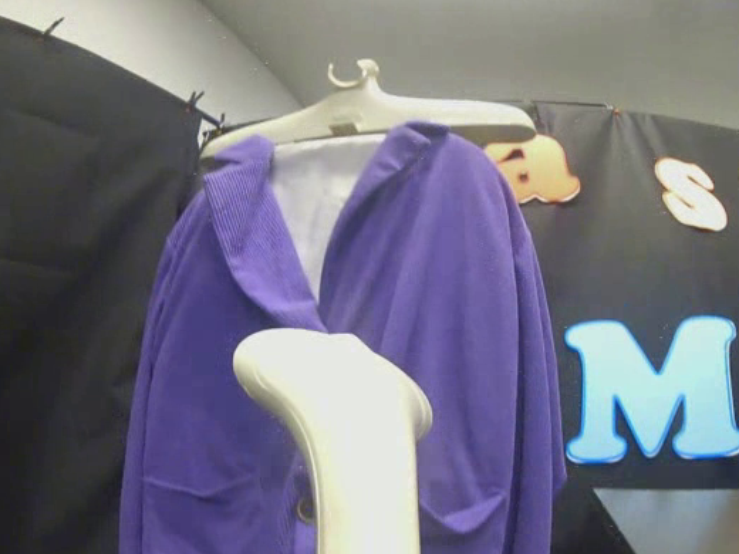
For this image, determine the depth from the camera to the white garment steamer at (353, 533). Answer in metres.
0.108 m
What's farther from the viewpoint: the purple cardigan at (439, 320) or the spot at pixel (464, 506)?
the purple cardigan at (439, 320)
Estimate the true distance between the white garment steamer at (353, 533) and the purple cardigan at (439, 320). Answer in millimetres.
253 mm
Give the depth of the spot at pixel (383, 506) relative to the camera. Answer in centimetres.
11.6 cm
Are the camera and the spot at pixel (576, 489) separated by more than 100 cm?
no
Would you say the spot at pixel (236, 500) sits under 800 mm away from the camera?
yes
